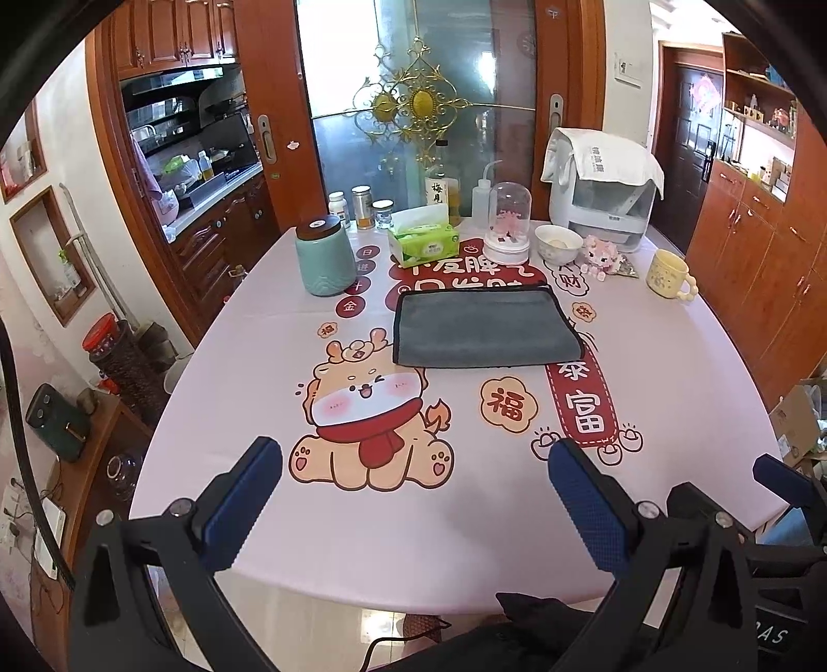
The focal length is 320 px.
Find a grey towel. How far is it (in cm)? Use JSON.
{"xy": [484, 325], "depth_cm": 51.0}
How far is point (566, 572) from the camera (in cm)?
25.7
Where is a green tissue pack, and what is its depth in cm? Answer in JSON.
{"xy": [423, 239], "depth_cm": 62.6}
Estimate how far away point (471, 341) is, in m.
0.481
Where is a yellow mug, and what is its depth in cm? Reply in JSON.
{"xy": [670, 275], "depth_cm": 51.4}
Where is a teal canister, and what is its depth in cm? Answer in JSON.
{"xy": [325, 255], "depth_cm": 54.9}
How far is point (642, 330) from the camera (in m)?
0.496
